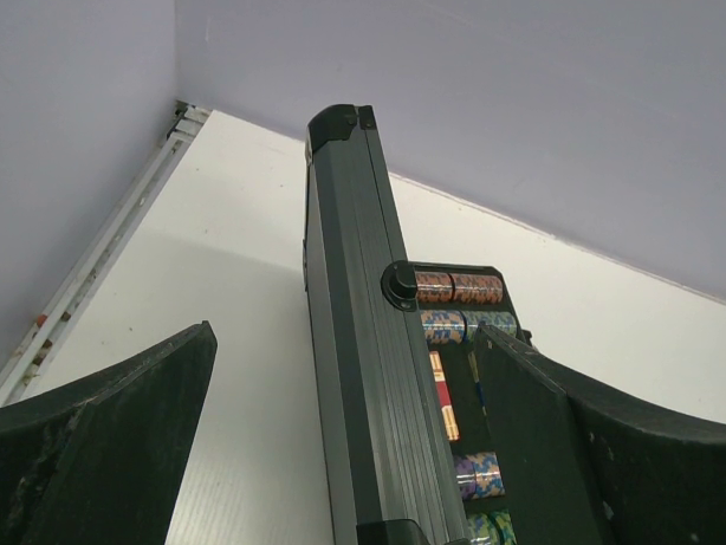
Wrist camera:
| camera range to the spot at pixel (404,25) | 55 centimeters |
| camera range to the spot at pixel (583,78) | 56 centimeters |
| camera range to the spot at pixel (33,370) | 43 centimeters |
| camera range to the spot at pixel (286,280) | 54 centimeters |
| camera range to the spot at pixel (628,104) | 58 centimeters |
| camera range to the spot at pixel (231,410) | 44 centimeters |
